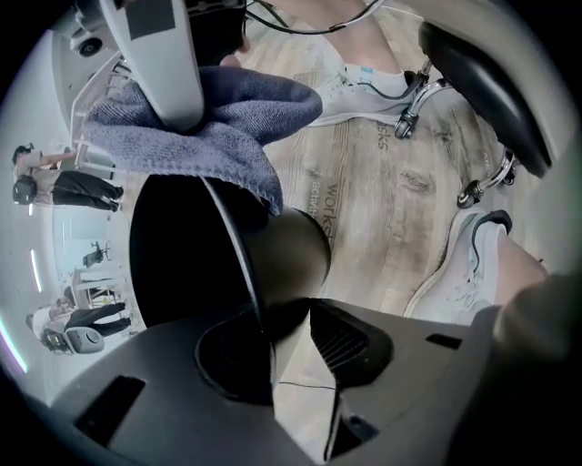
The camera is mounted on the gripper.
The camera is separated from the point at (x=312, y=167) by twenty-nine centimetres.
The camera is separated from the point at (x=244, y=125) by seven centimetres.
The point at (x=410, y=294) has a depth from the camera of twenty-two centimetres.
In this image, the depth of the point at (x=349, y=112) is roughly twenty-four centimetres.
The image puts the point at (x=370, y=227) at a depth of twenty-five centimetres.
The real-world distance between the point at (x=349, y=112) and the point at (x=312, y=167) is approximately sixteen centimetres.
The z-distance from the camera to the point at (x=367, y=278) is twenty-five centimetres.
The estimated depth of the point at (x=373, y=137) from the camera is twenty-four centimetres.
